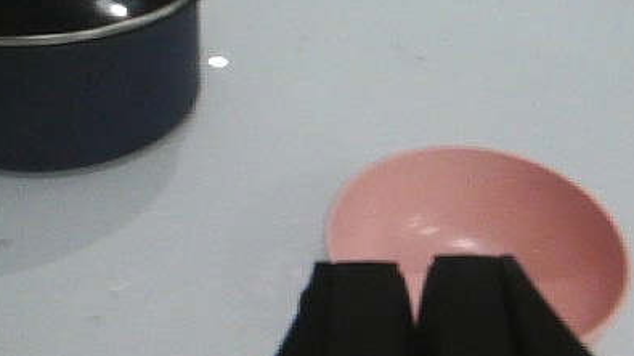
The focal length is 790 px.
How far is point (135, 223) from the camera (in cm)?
42.0
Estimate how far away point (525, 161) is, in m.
0.399
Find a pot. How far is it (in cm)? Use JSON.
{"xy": [66, 82], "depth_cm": 41.0}
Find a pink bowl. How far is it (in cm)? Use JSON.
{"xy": [506, 222], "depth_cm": 40.9}
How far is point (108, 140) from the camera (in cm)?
44.5
